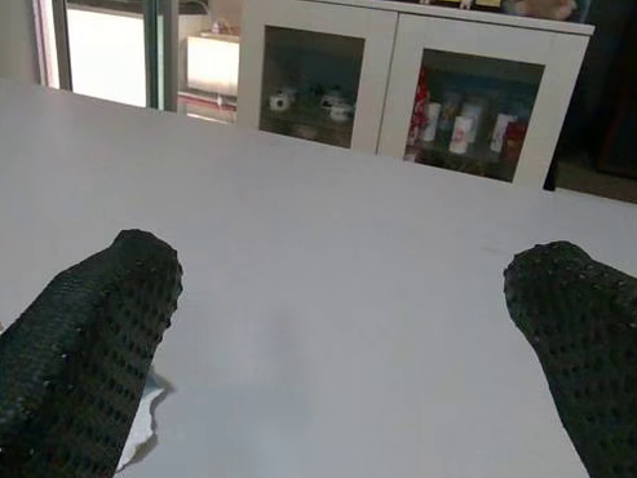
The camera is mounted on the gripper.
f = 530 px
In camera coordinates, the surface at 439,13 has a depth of 39.2 in.
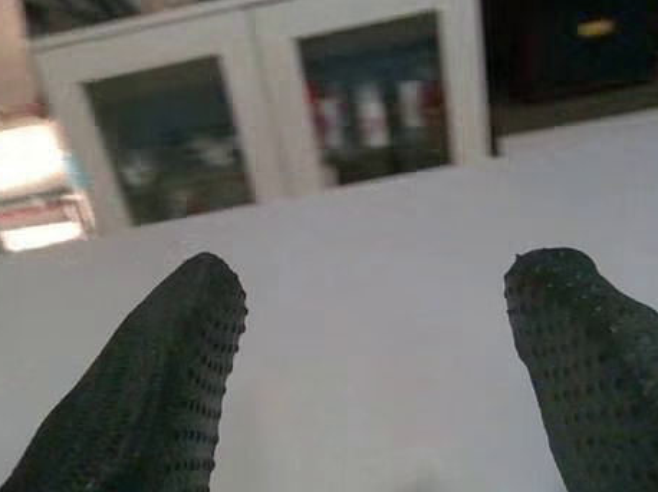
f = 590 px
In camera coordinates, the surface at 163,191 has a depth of 41.2 in.
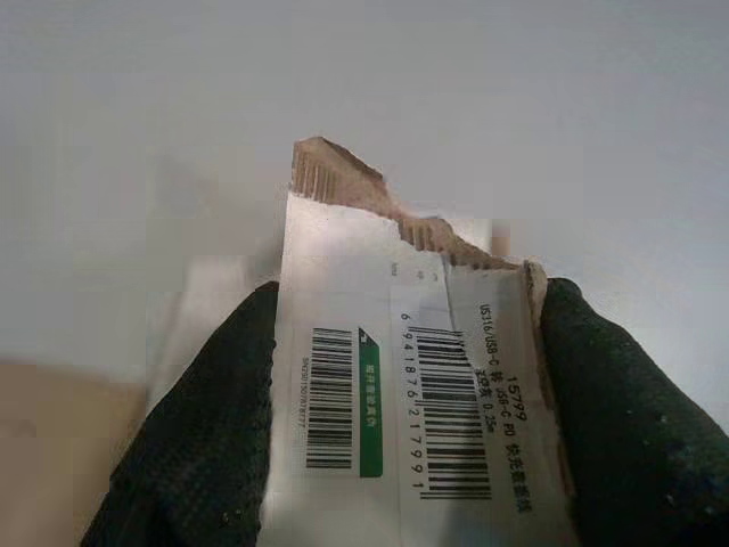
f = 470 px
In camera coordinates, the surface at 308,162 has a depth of 4.8 in.
